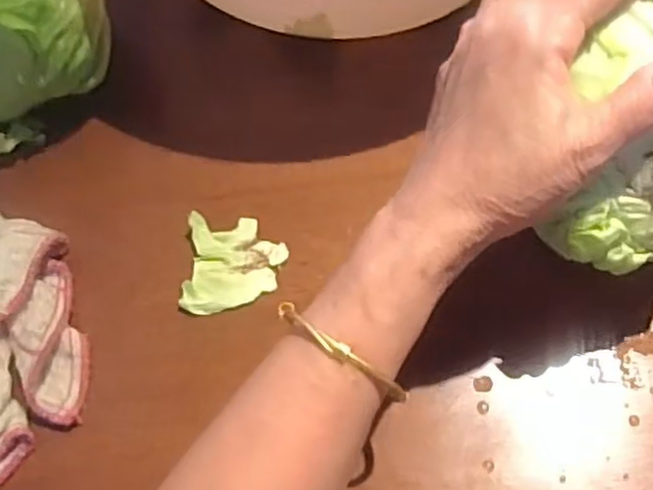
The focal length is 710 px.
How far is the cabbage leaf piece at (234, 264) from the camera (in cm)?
38.1
